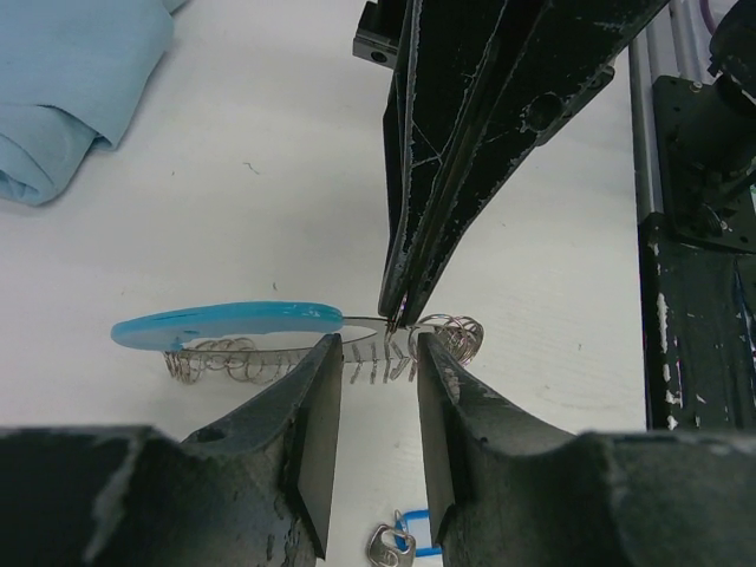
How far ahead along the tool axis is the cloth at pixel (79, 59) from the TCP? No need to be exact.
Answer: 27 centimetres forward.
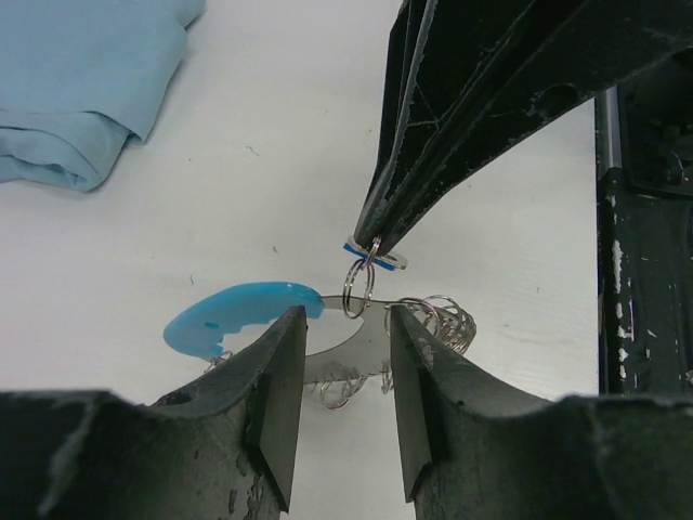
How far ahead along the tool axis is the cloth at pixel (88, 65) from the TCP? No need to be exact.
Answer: 31 centimetres forward.
